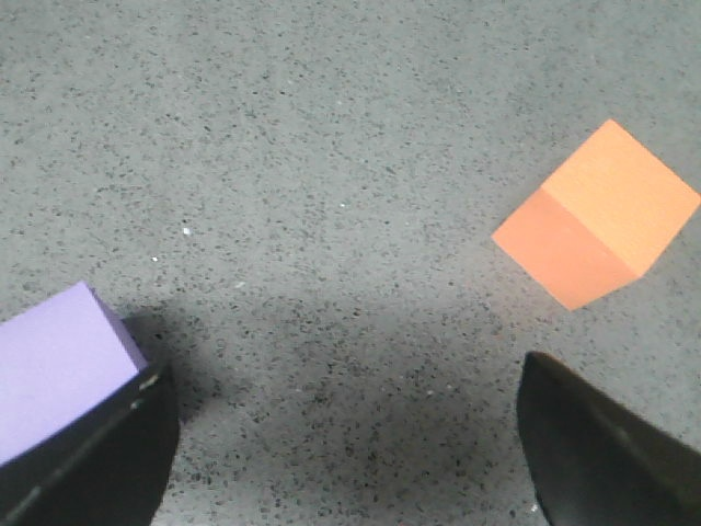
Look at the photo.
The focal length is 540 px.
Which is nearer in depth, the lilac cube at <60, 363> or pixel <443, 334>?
lilac cube at <60, 363>
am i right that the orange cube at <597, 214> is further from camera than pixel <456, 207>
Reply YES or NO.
NO.
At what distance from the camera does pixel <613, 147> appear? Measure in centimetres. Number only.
26.4
